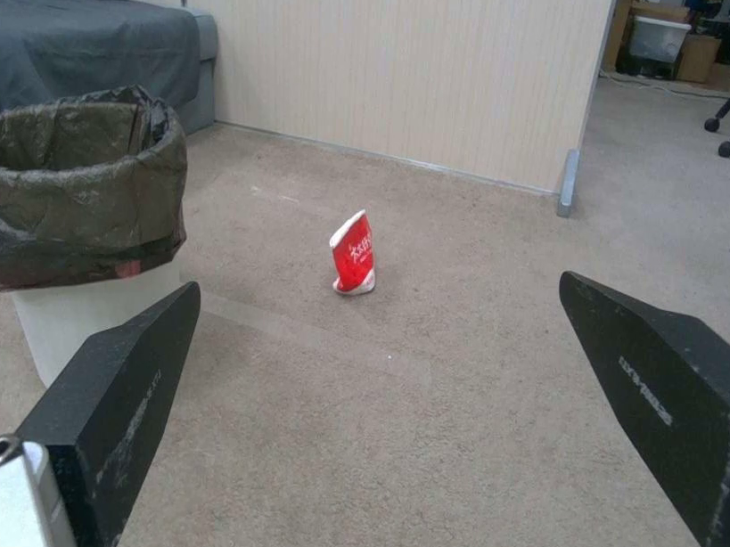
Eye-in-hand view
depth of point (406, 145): 140.8 centimetres.
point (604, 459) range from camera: 57.3 centimetres.
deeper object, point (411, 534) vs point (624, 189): Point (624, 189).
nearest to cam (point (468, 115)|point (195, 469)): Point (195, 469).
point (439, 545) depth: 47.1 centimetres.
